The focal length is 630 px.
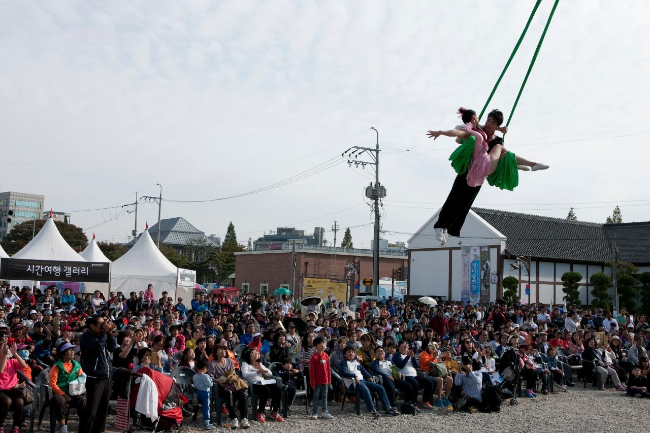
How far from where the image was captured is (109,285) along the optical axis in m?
17.8

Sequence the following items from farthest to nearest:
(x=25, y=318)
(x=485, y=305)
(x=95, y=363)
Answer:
(x=485, y=305)
(x=25, y=318)
(x=95, y=363)

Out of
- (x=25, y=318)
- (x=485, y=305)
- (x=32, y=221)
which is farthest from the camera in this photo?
(x=32, y=221)

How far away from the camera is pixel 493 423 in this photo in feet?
29.8

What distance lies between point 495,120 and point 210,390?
16.4 feet

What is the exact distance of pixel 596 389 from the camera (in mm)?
12695

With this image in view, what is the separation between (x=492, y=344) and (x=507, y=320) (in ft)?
16.2

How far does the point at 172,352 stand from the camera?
9.36m

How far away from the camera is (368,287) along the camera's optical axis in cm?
3859

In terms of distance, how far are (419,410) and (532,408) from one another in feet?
6.92

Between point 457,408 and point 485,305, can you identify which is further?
point 485,305

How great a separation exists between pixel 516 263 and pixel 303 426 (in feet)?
83.9

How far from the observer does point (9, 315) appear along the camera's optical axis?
12000mm

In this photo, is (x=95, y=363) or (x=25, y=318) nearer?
(x=95, y=363)

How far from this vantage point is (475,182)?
550 cm

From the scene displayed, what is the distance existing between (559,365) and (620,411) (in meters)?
2.33

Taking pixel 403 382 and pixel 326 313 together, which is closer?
pixel 403 382

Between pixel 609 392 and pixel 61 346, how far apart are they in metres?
10.2

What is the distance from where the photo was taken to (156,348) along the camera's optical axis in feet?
27.4

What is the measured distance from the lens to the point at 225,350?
27.9ft

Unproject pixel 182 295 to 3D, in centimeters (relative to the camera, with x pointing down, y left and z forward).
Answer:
(256, 464, 2059)

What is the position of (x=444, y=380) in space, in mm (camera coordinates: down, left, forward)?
(2629, -1917, 10164)

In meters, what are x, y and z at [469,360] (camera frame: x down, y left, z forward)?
(2.29, -2.31, 10.10)
